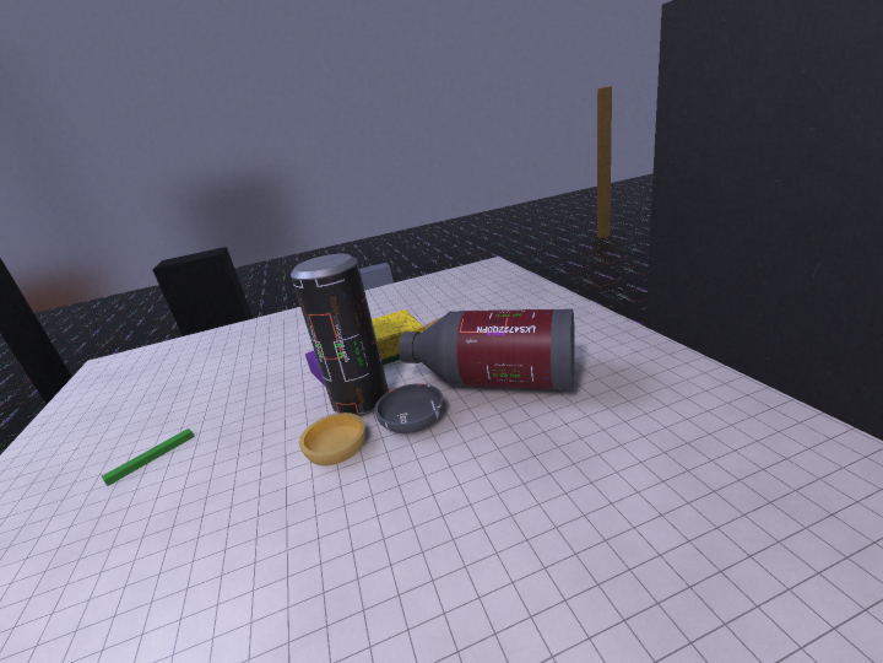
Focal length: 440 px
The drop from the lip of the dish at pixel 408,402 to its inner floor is 1.1 cm.
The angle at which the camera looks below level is 25 deg.
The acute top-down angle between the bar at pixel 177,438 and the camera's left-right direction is 50 deg.
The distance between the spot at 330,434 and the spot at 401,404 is 6.4 cm.
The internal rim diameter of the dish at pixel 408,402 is 5.3 cm.
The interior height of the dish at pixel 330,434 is 0.9 cm.
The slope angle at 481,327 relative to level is 29 deg.
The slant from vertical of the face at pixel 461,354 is 20 deg.
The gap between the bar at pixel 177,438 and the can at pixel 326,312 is 12.5 cm.
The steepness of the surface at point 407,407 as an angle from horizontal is 0 deg.
